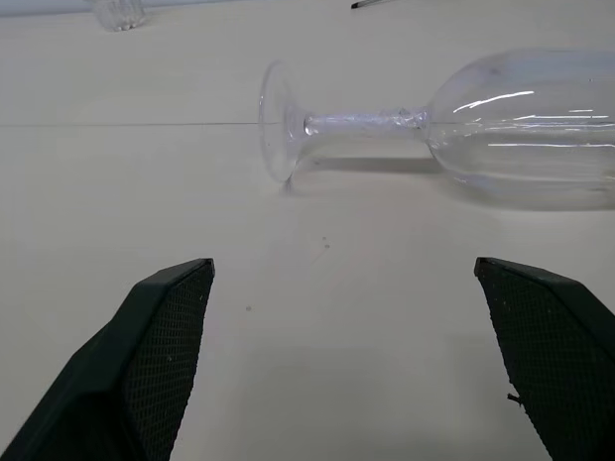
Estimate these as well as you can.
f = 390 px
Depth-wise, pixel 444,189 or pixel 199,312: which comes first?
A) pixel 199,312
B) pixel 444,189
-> A)
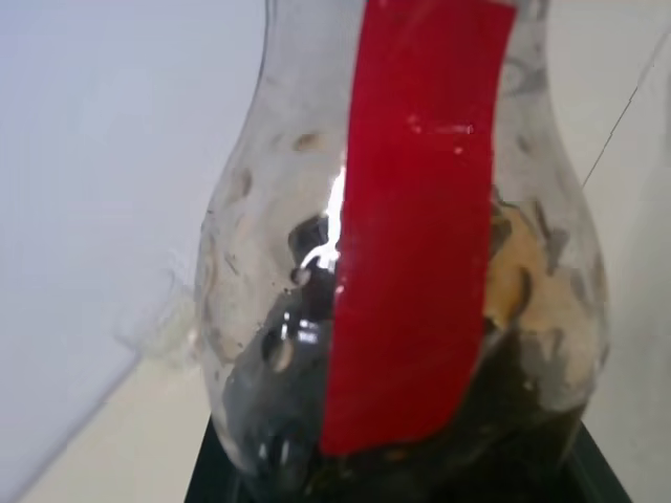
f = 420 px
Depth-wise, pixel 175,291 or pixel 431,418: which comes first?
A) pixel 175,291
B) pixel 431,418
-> B)
